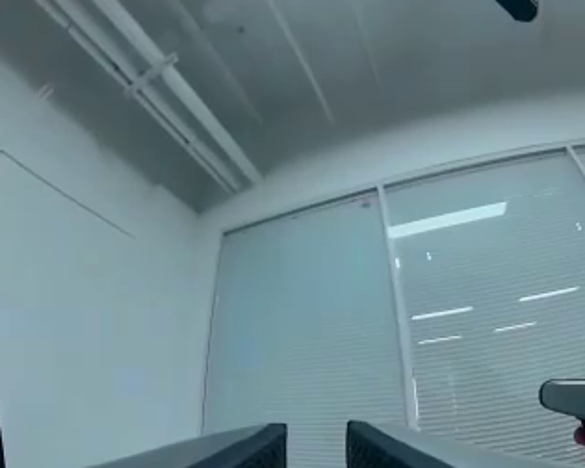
Prompt: Which of the surface at 465,218 and the surface at 368,45 is at the front, depth-wise?
A: the surface at 465,218 B: the surface at 368,45
Response: A: the surface at 465,218

Prompt: Can you tell me whether the surface at 567,197 or the surface at 418,132 is closer to the camera?
A: the surface at 567,197 B: the surface at 418,132
Response: A: the surface at 567,197

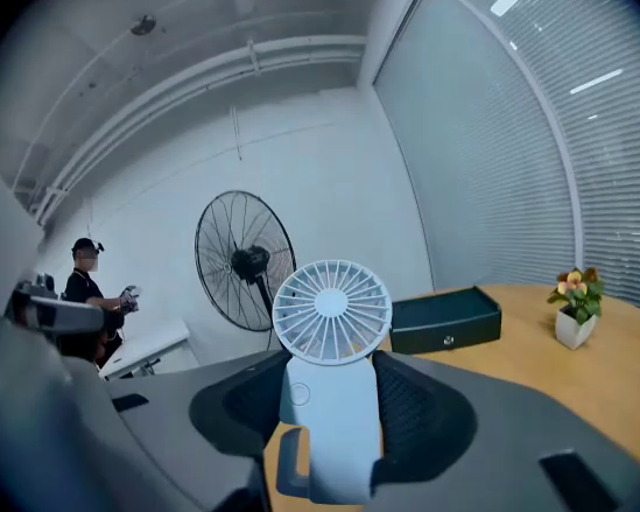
Prompt: Which of the surface at 486,207 and the surface at 335,254 is at the front, depth-wise?
A: the surface at 335,254 B: the surface at 486,207
Response: B: the surface at 486,207

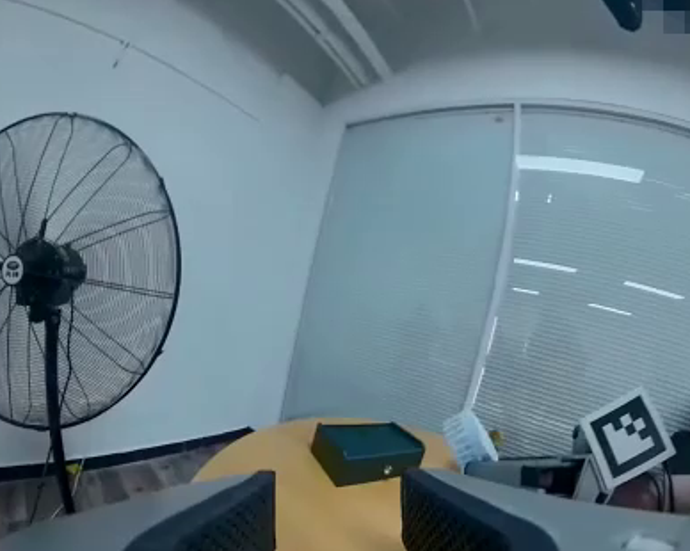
Prompt: Which of the surface at 244,242 and the surface at 555,240 is at the front, depth-wise?
A: the surface at 555,240 B: the surface at 244,242
Response: A: the surface at 555,240

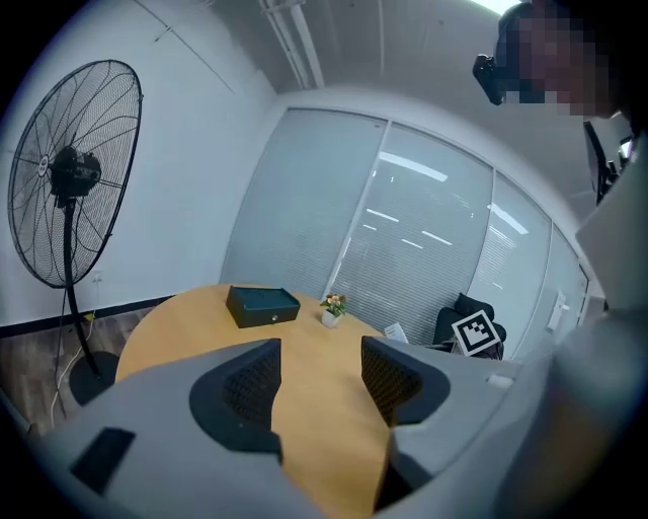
Prompt: Which of the surface at 338,396 and the surface at 338,313 is at the front, depth-wise?
A: the surface at 338,396 B: the surface at 338,313
Response: A: the surface at 338,396

